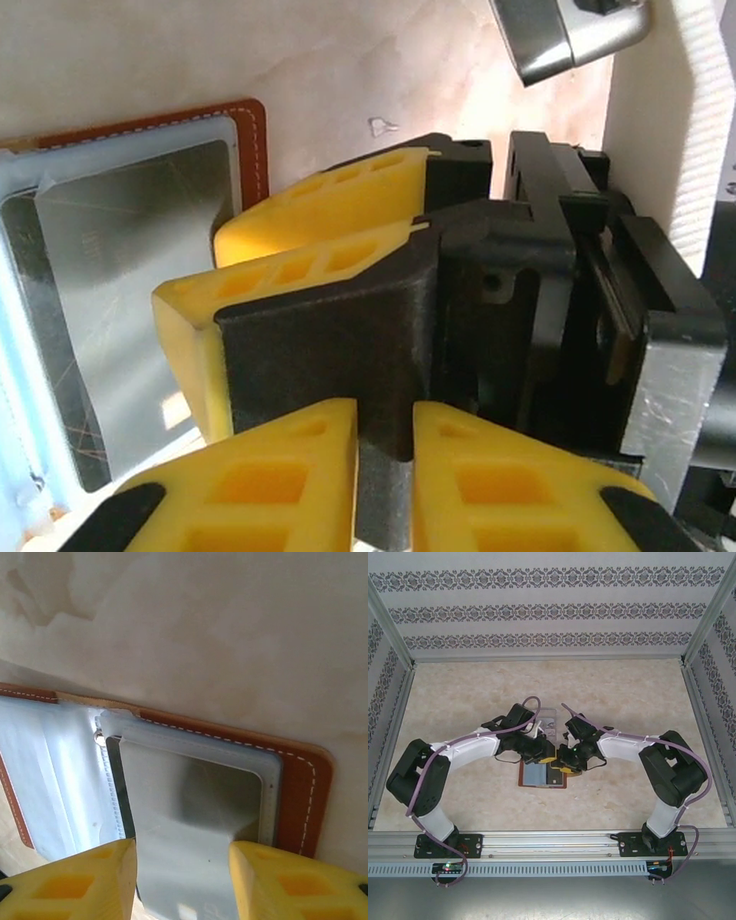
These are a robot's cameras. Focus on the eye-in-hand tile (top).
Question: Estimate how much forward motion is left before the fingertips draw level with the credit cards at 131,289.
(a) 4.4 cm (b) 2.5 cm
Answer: a

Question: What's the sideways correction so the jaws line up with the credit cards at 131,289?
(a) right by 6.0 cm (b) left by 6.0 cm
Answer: b

